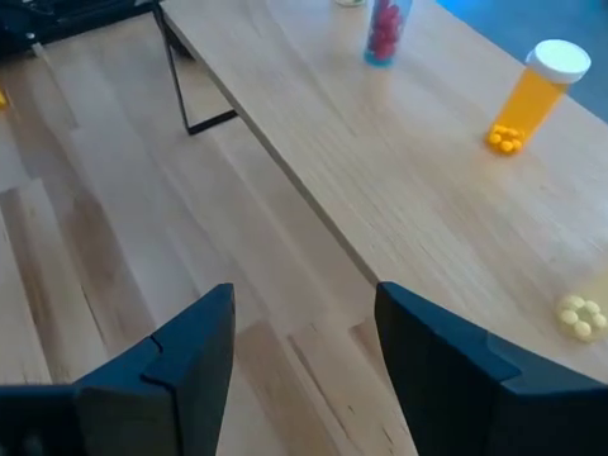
To get my fingers lined up with the yellow bottle seen at column 559, row 61, which way and how far do I move sideways in m? Roughly is fine.
Right by 0.13 meters.
To line the tool tip up with the yellow bottle seen at column 559, row 61, do you move up or down in the image?
Up.
The yellow bottle seen at column 559, row 61 — depth in m? Roughly is fine.
0.20 meters.
